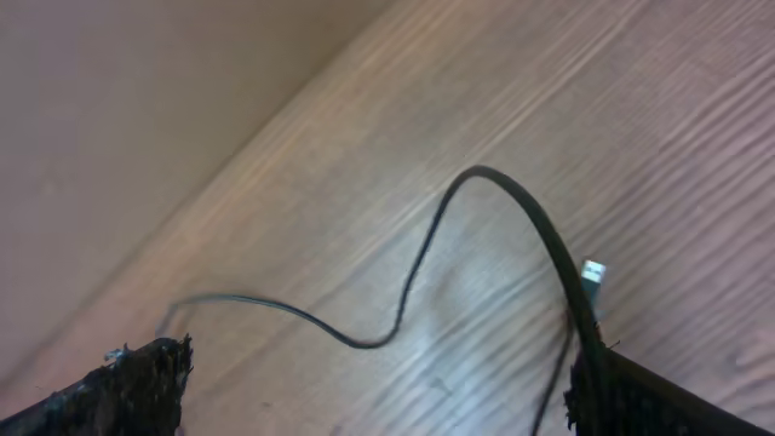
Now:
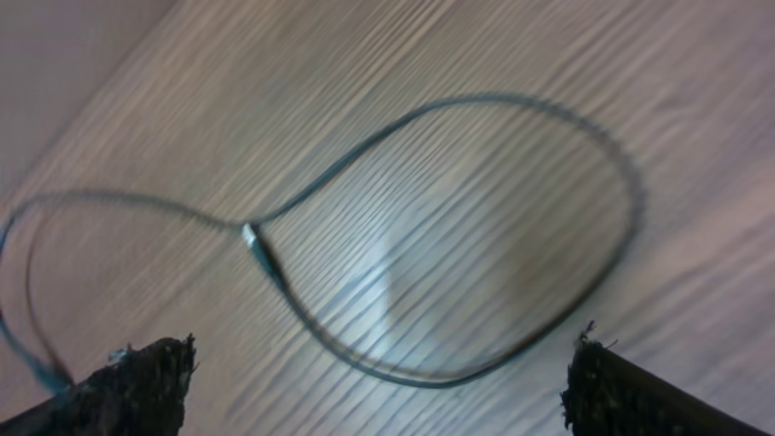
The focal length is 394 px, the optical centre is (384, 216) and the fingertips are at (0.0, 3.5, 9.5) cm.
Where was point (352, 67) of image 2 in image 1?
[501, 104]
